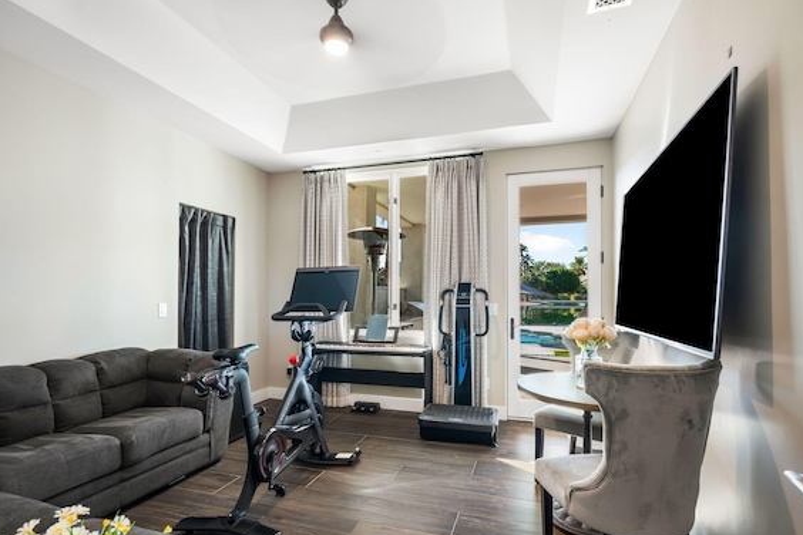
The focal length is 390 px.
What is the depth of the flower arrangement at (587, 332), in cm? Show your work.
Endpoints: (565, 332), (616, 332)
Actual size ≈ 28.5 cm
Apparent size = 616 − 565 = 51 px
Distance from the camera = focal length × actual size ÷ apparent size = 390 × 28.5 ÷ 51 = 217.9 cm
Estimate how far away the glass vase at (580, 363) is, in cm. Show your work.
Endpoints: (598, 347), (575, 383)
Actual size ≈ 24.7 cm
Apparent size = √((598 − 575)² + (383 − 347)²) = 43 px
Distance from the camera = focal length × actual size ÷ apparent size = 390 × 24.7 ÷ 43 = 224.0 cm
